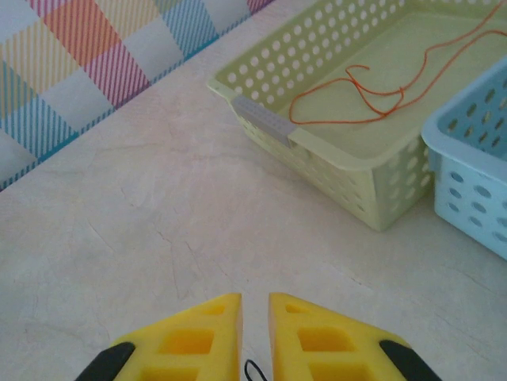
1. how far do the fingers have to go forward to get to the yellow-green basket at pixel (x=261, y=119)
~6.3 in
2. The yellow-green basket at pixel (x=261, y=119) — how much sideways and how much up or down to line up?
right by 0.3 in / up by 0.8 in
